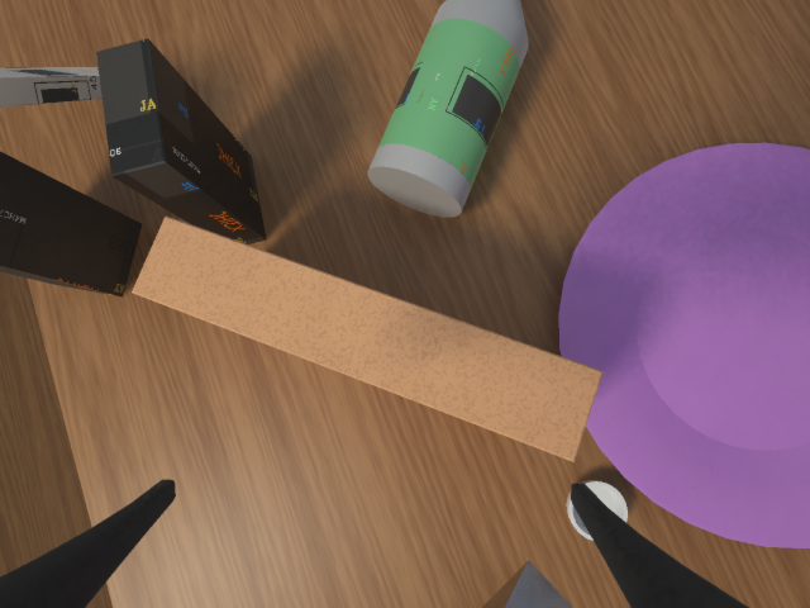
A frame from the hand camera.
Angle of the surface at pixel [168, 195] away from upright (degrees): 0°
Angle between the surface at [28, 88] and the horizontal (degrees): 90°
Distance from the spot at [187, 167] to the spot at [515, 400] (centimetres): 19.2 centimeters
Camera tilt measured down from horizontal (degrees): 80°
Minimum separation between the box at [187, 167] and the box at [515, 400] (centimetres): 1.5 centimeters
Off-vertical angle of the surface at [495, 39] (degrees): 62°
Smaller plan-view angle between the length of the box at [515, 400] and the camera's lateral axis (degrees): 20°
